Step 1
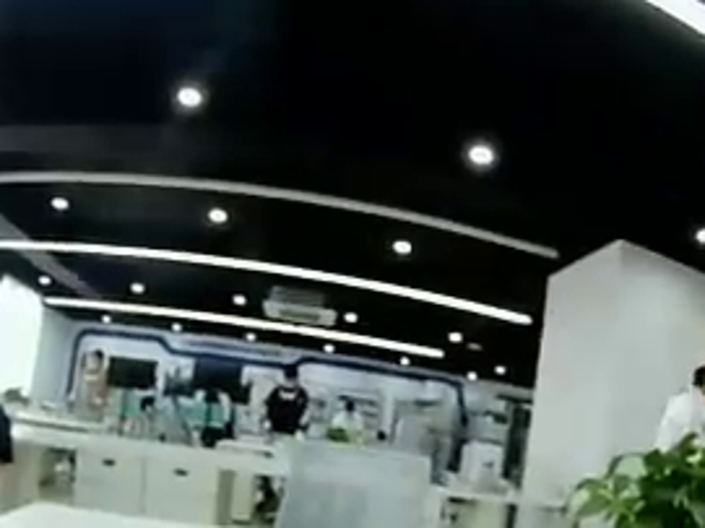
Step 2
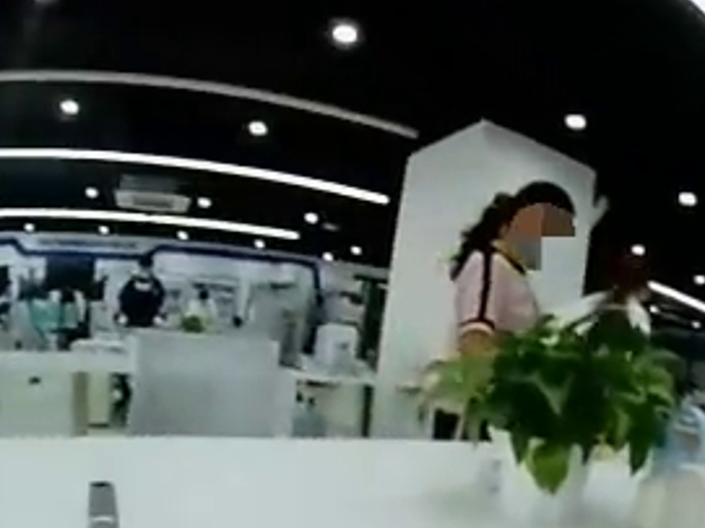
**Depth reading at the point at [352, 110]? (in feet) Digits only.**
11.9

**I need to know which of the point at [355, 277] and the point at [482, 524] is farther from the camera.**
point at [355, 277]

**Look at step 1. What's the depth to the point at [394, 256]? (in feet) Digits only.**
15.4

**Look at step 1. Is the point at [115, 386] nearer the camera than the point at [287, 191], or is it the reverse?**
point at [287, 191]

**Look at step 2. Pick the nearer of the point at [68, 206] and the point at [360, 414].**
point at [360, 414]

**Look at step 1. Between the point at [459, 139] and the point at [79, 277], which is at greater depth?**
point at [79, 277]

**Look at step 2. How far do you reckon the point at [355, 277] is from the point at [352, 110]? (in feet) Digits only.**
6.8

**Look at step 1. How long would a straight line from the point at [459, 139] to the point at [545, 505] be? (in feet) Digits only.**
7.0

